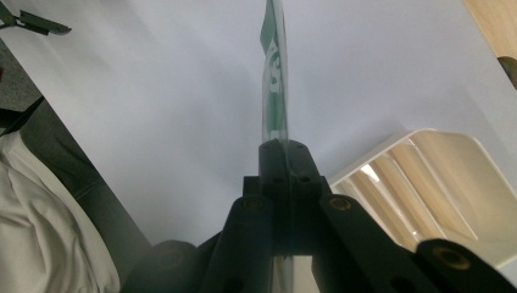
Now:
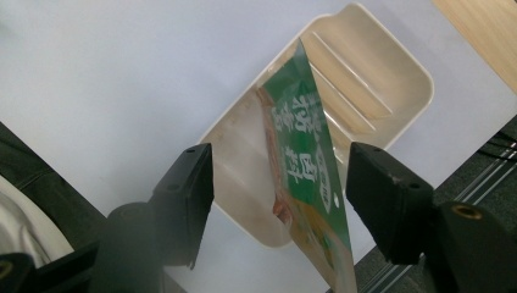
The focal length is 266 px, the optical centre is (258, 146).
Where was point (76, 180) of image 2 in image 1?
[141, 219]
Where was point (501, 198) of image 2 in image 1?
out of view
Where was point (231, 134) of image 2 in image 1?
hidden
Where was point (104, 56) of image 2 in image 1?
[192, 110]
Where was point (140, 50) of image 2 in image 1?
[229, 112]
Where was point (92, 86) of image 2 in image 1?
[175, 135]
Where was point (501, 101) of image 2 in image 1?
out of view
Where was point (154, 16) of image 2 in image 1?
[250, 82]
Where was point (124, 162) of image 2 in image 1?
[191, 213]
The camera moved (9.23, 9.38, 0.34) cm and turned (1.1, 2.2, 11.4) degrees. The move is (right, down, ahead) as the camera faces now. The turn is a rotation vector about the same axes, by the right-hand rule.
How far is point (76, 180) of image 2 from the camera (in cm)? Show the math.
In image 1: (141, 219)
Lens distortion: small
With the camera's turn undone = (141, 219) rotated by (-1.1, -2.2, -11.4) degrees = (146, 249)
Parallax in x = 146 − 76 = 70 px
Pixels from centre = 146 − 258 = -112 px
Depth = (focal length × move right − pixels from centre × move ahead) ÷ parallax = (266 × 9.23 − (-112) × 0.34) ÷ 70 = (2455.18 − (-38.08)) ÷ 70 = 2493.26 ÷ 70 = 35.6 cm
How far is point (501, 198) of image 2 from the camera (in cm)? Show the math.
In image 1: out of view, so can't triangulate
Estimated depth ≈ 104.3 cm
